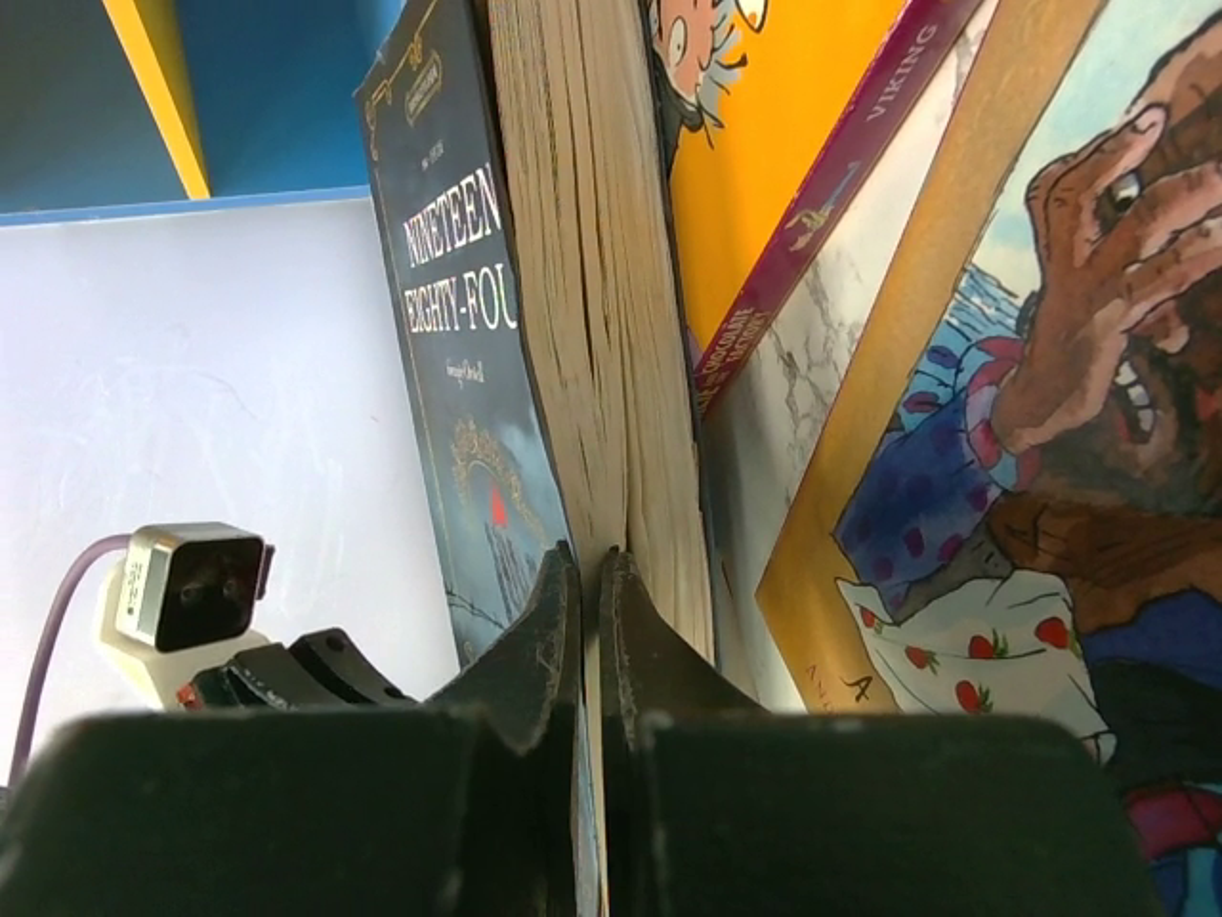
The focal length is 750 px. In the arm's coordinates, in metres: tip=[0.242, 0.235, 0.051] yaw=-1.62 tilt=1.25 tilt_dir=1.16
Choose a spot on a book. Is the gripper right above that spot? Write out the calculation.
Book: at (999, 543)
Where the gripper would land: (679, 546)
Gap right in the picture ~ 0.056 m
Gap up in the picture ~ 0.036 m
Picture right, in the arm's axes = (cos(yaw), sin(yaw)) = (cos(-1.62), sin(-1.62)) = (-0.049, -0.999)
Picture up, in the arm's axes = (-sin(yaw), cos(yaw)) = (0.999, -0.049)
Move = gap right * picture right + gap up * picture up = 0.056 * (-0.049, -0.999) + 0.036 * (0.999, -0.049) = (0.033, -0.058) m
Goal = tip + move = (0.242, 0.235) + (0.033, -0.058) = (0.275, 0.177) m
Length of the move = sqrt(0.033**2 + (-0.058)**2) = 0.067 m
Lined up (within 0.02 m)? 0.067 >= 0.02, so no
